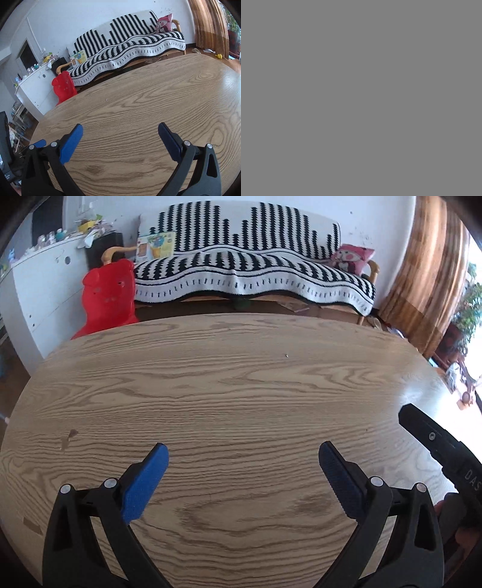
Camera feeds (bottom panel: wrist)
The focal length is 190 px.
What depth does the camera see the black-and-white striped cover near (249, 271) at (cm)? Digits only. 75.7
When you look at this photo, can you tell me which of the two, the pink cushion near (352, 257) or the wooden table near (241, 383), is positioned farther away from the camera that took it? pink cushion
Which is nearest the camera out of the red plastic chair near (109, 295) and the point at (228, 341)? point at (228, 341)
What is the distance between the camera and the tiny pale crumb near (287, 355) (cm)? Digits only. 29.6
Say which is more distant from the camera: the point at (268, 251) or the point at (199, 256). point at (268, 251)
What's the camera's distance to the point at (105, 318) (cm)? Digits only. 69.0
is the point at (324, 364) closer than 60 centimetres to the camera Yes
